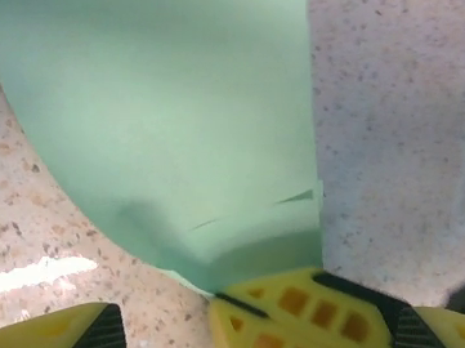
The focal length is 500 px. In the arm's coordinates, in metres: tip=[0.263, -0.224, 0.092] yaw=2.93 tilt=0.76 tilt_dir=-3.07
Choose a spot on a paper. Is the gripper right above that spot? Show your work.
Paper: at (152, 66)
Spot straight below the gripper: (76, 199)
Gap right in the picture ≈ 0.027 m
Gap up in the picture ≈ 0.039 m
Picture right, in the arm's axes = (cos(yaw), sin(yaw)) = (cos(2.93), sin(2.93)) = (-0.978, 0.210)
Picture up, in the arm's axes = (-sin(yaw), cos(yaw)) = (-0.210, -0.978)
Move = gap right × picture right + gap up × picture up = 0.027 × (-0.978, 0.210) + 0.039 × (-0.210, -0.978) = (-0.035, -0.032) m
New position = tip + move = (0.263, -0.224) + (-0.035, -0.032) = (0.228, -0.256) m
Length of the move = √((-0.035)² + (-0.032)²) = 0.047 m
Lined up (within 0.02 m)? 0.047 ≥ 0.02, so no
